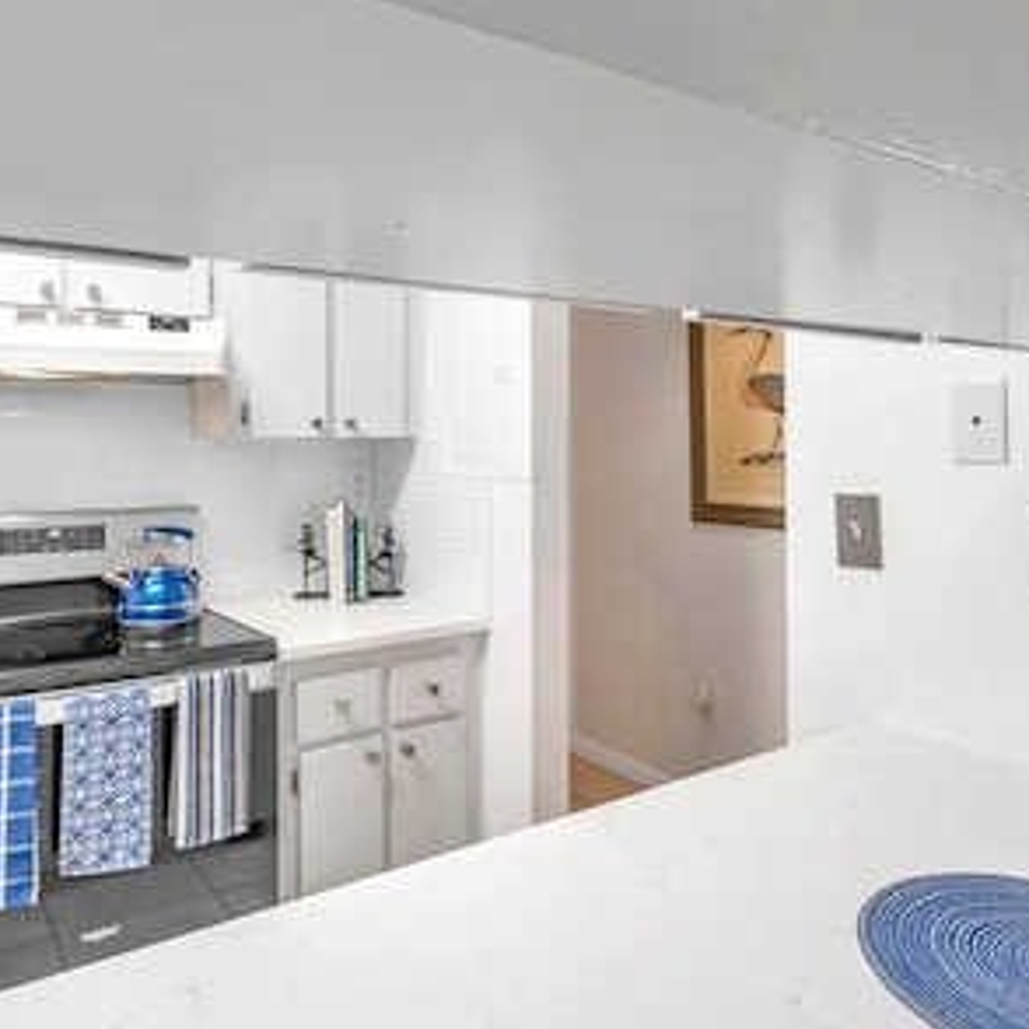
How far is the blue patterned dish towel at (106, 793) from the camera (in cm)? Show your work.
Opposite edges: (106, 690), (102, 877)
Physical size ≈ 39.2 cm
Size in pixels = √((106 − 102)² + (877 − 690)²) = 187 px
Focal length ≈ 940 px
Depth = focal length × physical size ÷ size in pixels = 940 × 39.2 ÷ 187 = 197.0 cm
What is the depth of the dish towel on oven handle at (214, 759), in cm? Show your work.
Opposite edges: (209, 671), (208, 845)
Physical size ≈ 38.8 cm
Size in pixels = √((209 − 208)² + (845 − 671)²) = 174 px
Depth = focal length × physical size ÷ size in pixels = 940 × 38.8 ÷ 174 = 209.6 cm
